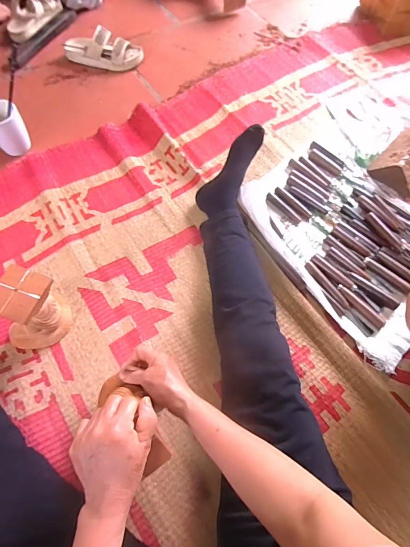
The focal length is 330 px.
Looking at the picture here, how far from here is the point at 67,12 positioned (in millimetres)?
1067

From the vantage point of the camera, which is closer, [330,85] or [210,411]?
[210,411]

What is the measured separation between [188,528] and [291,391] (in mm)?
262

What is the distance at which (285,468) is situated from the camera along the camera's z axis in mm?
369

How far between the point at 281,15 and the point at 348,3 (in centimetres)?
23.9

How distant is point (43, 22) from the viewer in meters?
1.029

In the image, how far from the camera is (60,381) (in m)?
0.600

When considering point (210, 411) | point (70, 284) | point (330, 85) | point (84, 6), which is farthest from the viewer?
point (84, 6)

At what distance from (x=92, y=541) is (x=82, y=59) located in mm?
1116

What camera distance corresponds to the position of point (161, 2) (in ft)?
3.790

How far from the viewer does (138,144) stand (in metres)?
0.866

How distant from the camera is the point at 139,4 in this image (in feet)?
3.735

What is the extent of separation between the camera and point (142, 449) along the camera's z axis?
373 millimetres

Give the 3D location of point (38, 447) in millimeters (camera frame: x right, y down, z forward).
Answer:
(-271, 284, 542)

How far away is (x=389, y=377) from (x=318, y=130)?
0.643 meters

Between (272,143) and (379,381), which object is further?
(272,143)

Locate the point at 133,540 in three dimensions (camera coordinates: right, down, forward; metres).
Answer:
(-0.106, 0.398, 0.490)

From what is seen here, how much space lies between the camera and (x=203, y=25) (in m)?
1.107

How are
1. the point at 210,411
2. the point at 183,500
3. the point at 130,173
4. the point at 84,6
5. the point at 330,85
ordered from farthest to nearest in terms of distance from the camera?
the point at 84,6 → the point at 330,85 → the point at 130,173 → the point at 183,500 → the point at 210,411

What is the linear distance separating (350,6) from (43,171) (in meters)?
1.151

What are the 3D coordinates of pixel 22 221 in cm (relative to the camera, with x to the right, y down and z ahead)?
(-40.6, -11.4, 75.4)

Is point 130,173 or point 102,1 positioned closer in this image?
point 130,173

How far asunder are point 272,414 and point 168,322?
0.274 metres
